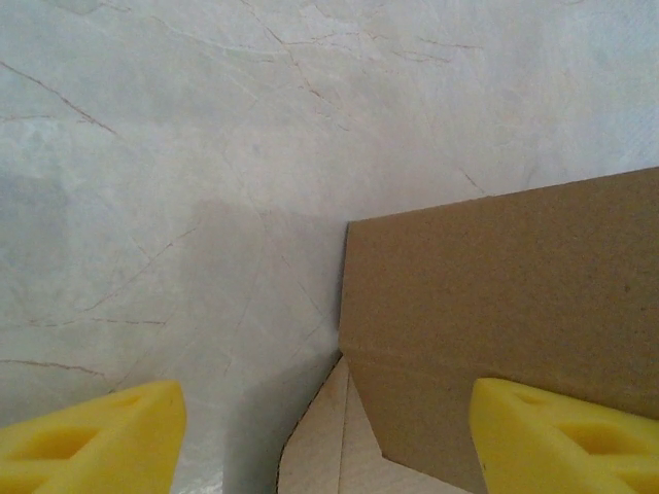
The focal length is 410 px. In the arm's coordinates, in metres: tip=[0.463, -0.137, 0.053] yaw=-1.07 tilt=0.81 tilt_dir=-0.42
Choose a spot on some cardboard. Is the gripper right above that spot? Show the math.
Cardboard: at (529, 287)
Where the gripper would land: (256, 370)
Error right in the picture ≈ 0.025 m
Error up in the picture ≈ 0.026 m
Picture right, in the arm's axes = (cos(yaw), sin(yaw)) = (cos(-1.07), sin(-1.07)) = (0.480, -0.877)
Picture up, in the arm's axes = (-sin(yaw), cos(yaw)) = (0.877, 0.480)
Move = error right × picture right + error up × picture up = 0.025 × (0.480, -0.877) + 0.026 × (0.877, 0.480) = (0.035, -0.009) m
Target = tip + move = (0.463, -0.137) + (0.035, -0.009) = (0.498, -0.146) m
Distance to move = √(0.035² + (-0.009)²) = 0.036 m
Lined up (within 0.02 m)? 0.036 ≥ 0.02, so no
